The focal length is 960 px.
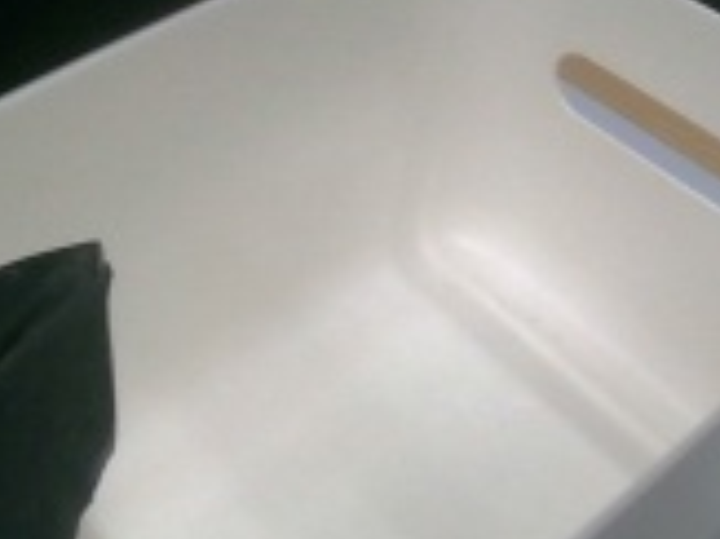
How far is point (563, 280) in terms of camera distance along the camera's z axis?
368mm

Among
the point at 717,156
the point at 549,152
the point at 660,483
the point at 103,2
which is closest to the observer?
the point at 660,483

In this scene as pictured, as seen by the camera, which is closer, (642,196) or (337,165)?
(642,196)

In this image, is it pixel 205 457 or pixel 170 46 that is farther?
pixel 205 457

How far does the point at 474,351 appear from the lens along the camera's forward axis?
1.212ft

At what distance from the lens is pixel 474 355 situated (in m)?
0.367

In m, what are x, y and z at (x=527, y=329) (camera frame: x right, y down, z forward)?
(0.065, 0.023, 0.372)

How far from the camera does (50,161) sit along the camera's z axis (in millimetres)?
274

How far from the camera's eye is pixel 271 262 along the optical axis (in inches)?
14.09

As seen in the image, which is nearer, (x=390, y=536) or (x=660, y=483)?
(x=660, y=483)

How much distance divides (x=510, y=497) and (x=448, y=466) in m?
0.024

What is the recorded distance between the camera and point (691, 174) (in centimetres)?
43.7

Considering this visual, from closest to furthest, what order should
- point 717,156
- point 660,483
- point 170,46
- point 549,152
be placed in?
1. point 660,483
2. point 170,46
3. point 549,152
4. point 717,156

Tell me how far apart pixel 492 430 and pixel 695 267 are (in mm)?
92

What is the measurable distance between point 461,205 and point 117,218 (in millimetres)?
142

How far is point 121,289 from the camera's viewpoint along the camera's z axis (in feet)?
1.052

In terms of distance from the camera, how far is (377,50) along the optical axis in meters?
0.331

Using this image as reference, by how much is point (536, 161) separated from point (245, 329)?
0.125 m

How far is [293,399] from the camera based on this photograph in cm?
36.2

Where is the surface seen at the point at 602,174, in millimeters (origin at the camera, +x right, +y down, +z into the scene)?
(84, -33, 328)

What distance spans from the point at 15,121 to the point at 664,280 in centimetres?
21.3

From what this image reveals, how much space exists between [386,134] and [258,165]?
56 mm

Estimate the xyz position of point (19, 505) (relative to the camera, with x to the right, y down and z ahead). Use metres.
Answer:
(-0.026, 0.018, 0.075)
